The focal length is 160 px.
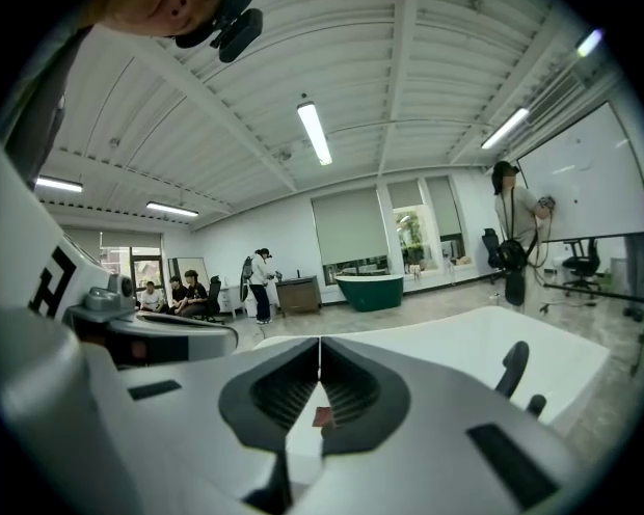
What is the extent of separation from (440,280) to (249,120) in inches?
169.86

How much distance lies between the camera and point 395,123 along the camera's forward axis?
160.7 cm

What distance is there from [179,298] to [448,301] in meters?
5.423

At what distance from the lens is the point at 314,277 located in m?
3.155

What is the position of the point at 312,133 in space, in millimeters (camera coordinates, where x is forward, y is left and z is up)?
(1602, 118, 1493)

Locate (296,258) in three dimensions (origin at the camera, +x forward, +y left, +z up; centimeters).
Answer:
(365.5, 59.8, -1.3)

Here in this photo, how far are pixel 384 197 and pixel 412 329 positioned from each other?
3.129m

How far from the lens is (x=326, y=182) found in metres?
3.216

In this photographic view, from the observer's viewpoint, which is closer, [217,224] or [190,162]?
[190,162]

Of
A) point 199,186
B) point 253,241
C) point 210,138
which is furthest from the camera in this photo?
point 253,241

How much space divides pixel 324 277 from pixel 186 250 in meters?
4.237

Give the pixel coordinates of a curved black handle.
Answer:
(513,364)

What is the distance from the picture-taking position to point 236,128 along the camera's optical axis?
1405 mm

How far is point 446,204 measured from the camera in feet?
9.577

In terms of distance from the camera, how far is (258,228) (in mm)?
3825

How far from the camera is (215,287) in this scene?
3035mm

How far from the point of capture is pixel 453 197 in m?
2.880

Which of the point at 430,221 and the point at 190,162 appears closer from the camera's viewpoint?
the point at 190,162
